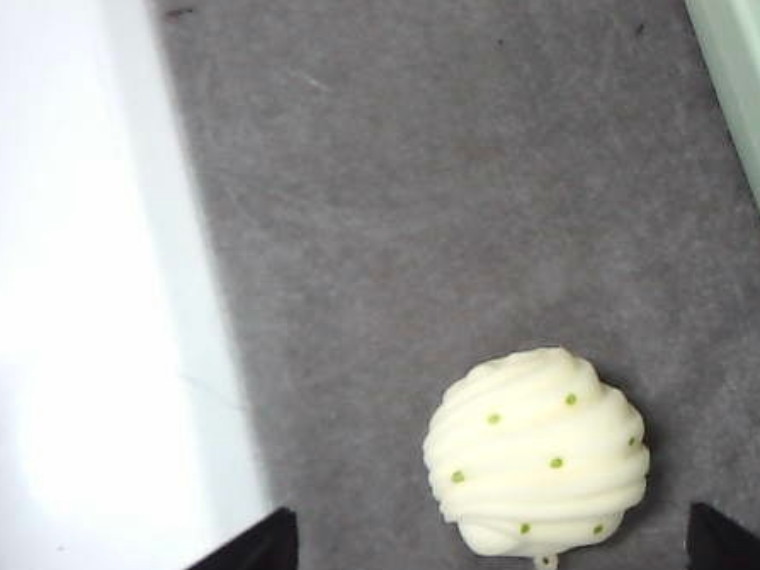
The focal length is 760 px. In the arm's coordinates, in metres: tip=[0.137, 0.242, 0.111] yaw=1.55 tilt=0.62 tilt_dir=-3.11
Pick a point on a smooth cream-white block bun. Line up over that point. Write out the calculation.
Smooth cream-white block bun: pixel (536, 453)
Where the gripper would land: (503, 535)
Offset right in the image ~ 0.008 m
Offset up in the image ~ 0.019 m
Image right, in the arm's axes = (cos(yaw), sin(yaw)) = (cos(1.55), sin(1.55)) = (0.021, 1.000)
Image up, in the arm's axes = (-sin(yaw), cos(yaw)) = (-1.000, 0.021)
Move = offset right * image right + offset up * image up = 0.008 * (0.021, 1.000) + 0.019 * (-1.000, 0.021) = (-0.019, 0.008) m
Goal = tip + move = (0.137, 0.242) + (-0.019, 0.008) = (0.118, 0.250) m
Length of the move = sqrt((-0.019)**2 + 0.008**2) = 0.021 m
Lined up already (within 0.02 m)? 0.021 >= 0.02, so no
